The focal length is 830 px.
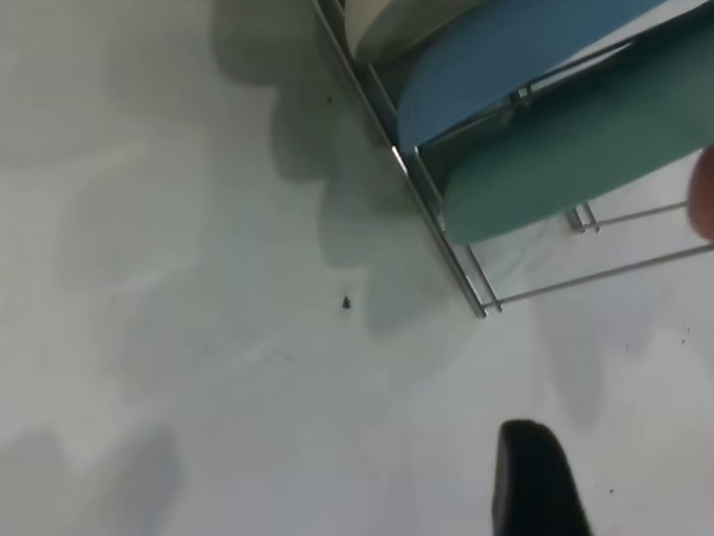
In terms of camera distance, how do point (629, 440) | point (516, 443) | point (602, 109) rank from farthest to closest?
1. point (629, 440)
2. point (602, 109)
3. point (516, 443)

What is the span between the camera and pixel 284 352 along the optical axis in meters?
0.294

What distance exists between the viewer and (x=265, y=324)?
0.956 ft

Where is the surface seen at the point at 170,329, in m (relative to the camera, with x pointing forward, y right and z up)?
(0.269, -0.060, -0.020)

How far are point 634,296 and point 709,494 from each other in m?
0.117

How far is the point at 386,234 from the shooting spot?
0.332 m

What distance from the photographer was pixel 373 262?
1.070ft

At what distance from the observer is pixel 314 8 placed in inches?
12.89

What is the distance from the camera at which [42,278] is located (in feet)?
0.812

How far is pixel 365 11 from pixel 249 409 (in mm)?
134

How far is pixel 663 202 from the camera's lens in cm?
45.7

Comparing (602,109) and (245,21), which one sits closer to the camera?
(602,109)

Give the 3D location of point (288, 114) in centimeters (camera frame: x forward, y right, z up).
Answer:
(31.3, -2.6, 5.7)

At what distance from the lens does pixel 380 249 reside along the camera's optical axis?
329 millimetres

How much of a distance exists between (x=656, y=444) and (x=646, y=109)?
0.844 ft

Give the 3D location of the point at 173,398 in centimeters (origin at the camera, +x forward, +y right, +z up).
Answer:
(26.6, -5.9, -4.2)

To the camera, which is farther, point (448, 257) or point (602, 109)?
point (448, 257)

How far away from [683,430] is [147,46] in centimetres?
32.8

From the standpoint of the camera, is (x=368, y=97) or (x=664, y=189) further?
(x=664, y=189)

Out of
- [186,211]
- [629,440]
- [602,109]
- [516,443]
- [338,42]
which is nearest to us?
[516,443]

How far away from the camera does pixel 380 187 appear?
33.4cm

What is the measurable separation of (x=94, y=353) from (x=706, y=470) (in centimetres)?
34.0

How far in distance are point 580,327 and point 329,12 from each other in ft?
0.618
